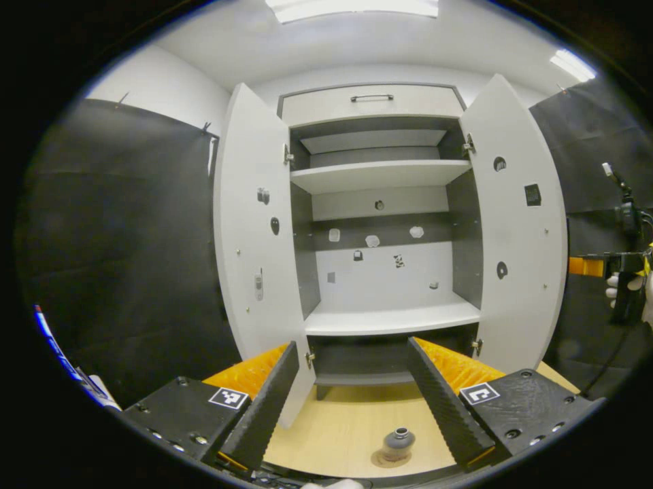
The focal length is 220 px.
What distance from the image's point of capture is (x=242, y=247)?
30.8cm

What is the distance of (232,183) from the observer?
11.29 inches

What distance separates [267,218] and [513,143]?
48.5 cm

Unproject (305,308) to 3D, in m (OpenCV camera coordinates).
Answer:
(-0.061, 0.199, 0.578)

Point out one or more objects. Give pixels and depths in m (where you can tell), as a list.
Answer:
- white cabinet (388,316): 0.560 m
- bar handle (372,97): 0.450 m
- round brown coaster (385,462)

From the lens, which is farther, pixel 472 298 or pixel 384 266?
pixel 384 266

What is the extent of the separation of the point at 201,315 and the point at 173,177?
2.422ft

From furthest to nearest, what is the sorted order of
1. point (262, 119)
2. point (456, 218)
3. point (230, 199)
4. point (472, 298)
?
point (456, 218), point (472, 298), point (262, 119), point (230, 199)

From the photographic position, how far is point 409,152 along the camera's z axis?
681 mm

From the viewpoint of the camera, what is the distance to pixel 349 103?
1.518 feet

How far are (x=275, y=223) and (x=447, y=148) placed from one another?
1.926 ft

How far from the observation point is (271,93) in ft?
4.606

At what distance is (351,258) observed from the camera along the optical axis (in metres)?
0.749

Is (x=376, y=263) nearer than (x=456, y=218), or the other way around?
(x=456, y=218)

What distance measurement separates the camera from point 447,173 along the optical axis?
20.62 inches

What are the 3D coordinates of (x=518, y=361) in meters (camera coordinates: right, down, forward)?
(0.343, 0.249, 0.221)

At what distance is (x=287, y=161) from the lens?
0.484 m

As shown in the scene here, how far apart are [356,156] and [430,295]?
2.079 feet
